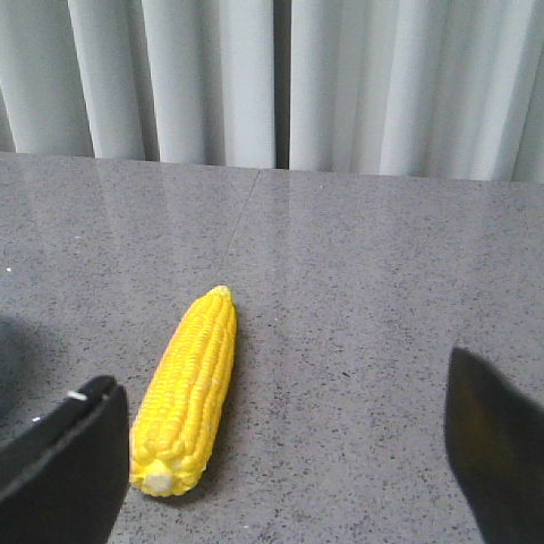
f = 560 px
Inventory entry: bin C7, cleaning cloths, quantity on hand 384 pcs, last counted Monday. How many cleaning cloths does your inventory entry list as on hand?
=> 384 pcs
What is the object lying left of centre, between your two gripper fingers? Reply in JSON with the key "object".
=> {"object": "ear of corn"}
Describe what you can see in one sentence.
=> A yellow ear of corn lies on a speckled grey surface between two dark gripper fingers, with pale vertical folds or panels behind and part of a dark object at the left edge.
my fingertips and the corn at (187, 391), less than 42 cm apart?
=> yep
